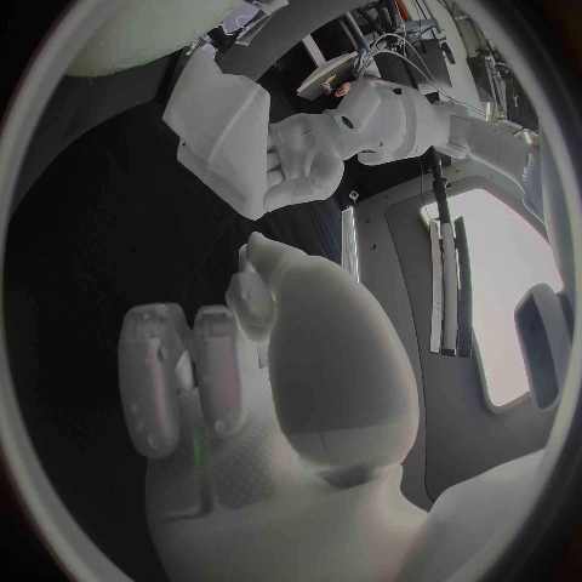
The camera depth at the point at <181, 294> is 488 millimeters.
From the point at <181, 294> to the point at <192, 286> it is 48 millimeters.
The distance between the lens and the point at <192, 286> is 526 millimeters.
